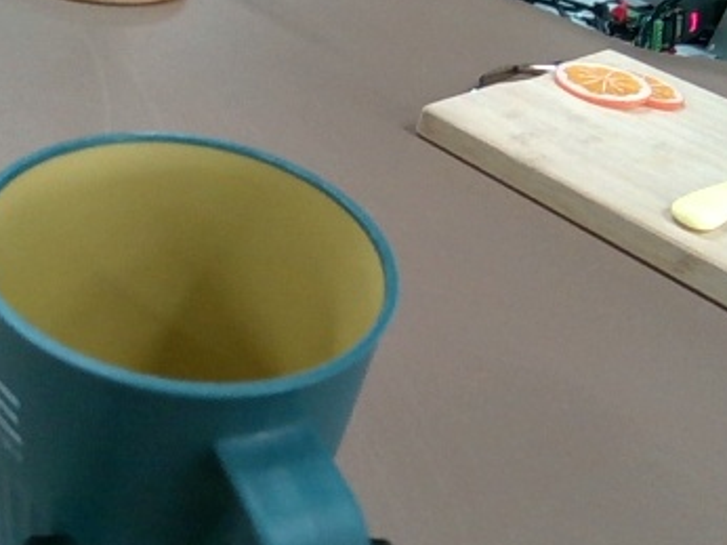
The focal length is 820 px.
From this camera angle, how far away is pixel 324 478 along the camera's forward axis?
0.411ft

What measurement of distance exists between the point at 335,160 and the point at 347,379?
28.3cm

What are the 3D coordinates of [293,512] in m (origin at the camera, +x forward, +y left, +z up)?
(0.119, 0.011, -0.036)

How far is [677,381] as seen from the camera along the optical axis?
12.94 inches

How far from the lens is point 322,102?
46.3cm

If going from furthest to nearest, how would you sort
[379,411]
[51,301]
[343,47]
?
[343,47]
[379,411]
[51,301]

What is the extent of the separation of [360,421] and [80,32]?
32.1 centimetres

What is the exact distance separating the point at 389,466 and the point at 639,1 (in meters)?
0.743

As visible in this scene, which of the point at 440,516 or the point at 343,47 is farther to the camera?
the point at 343,47

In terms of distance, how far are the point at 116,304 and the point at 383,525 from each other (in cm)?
10.2

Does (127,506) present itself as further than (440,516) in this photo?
No

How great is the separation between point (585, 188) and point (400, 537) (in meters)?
0.236

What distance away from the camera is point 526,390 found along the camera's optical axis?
29.9 cm

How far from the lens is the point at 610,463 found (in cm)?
27.9

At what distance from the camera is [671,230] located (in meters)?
0.396

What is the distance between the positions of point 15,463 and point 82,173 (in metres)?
0.063

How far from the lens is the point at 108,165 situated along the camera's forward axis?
169 mm

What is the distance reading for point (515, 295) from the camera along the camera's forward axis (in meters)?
0.349

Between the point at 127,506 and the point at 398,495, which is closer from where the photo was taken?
the point at 127,506

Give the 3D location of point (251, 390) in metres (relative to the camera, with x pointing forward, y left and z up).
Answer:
(0.121, 0.017, -0.018)

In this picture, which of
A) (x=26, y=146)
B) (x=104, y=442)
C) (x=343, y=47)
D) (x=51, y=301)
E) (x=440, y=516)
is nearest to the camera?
(x=104, y=442)

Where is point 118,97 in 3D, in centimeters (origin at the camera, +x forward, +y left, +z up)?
(40.7, 12.5, 8.9)

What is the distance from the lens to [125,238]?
17.8 centimetres
